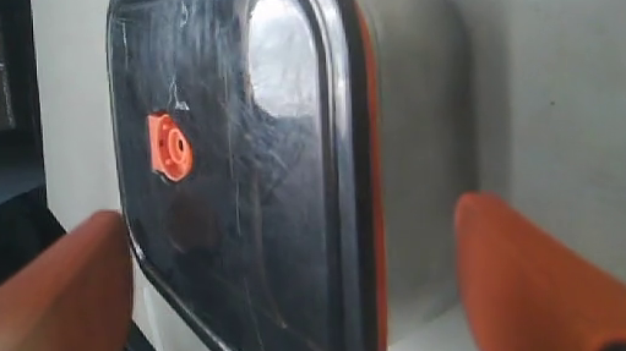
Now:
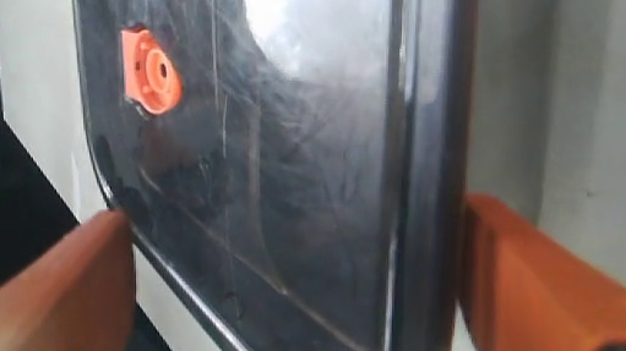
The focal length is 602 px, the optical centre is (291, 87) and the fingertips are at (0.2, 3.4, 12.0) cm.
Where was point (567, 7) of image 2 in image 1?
[478, 82]
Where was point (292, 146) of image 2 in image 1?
[268, 191]
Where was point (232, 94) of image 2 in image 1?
[227, 158]
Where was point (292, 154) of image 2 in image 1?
[268, 198]
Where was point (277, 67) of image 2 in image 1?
[256, 134]
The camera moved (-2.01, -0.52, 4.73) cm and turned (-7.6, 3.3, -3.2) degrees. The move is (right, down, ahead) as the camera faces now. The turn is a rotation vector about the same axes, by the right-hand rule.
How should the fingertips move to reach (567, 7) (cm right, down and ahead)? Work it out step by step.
Match in image 1: (478, 82)
Lens distortion: small
Without the rotation = (478, 82) rotated by (7.6, -3.3, 3.2) degrees = (444, 12)
Disparity in x = 444 − 567 = -123 px
Pixels from centre = 444 − 291 = 153 px
Depth = (focal length × move right − pixels from centre × move ahead) ÷ disparity = (602 × (-2.01) − 153 × 4.73) ÷ (-123) = (-1210.02 − 723.69) ÷ (-123) = -1933.71 ÷ (-123) = 15.7 cm
Right of the camera = (x − centre x) × depth ÷ focal length = (567 − 291) × 15.7 ÷ 602 = 7.2 cm
Down from the camera = (y − centre y) × depth ÷ focal length = (7 − 87) × 15.7 ÷ 602 = -2.1 cm
Offset = (right, down, depth) − fingertips = (7.2, -2.1, 15.7) − (0.2, 3.4, 12.0) = (7.0, -5.5, 3.7) cm
Between the fingers? no
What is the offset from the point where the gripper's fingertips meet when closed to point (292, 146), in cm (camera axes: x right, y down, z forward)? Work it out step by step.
Match in image 1: (268, 191)
Lens distortion: small
Without the rotation = (268, 191) rotated by (7.6, -3.3, 3.2) degrees = (230, 108)
Disparity in x = 230 − 292 = -62 px
Pixels from centre = 230 − 291 = -61 px
Depth = (focal length × move right − pixels from centre × move ahead) ÷ disparity = (602 × (-2.01) − (-61) × 4.73) ÷ (-62) = (-1210.02 − (-288.53)) ÷ (-62) = -921.49 ÷ (-62) = 14.9 cm
Right of the camera = (x − centre x) × depth ÷ focal length = (292 − 291) × 14.9 ÷ 602 = 0.0 cm
Down from the camera = (y − centre y) × depth ÷ focal length = (146 − 87) × 14.9 ÷ 602 = 1.5 cm
Offset = (right, down, depth) − fingertips = (0.0, 1.5, 14.9) − (0.2, 3.4, 12.0) = (-0.2, -1.9, 2.9) cm
Between the fingers? no
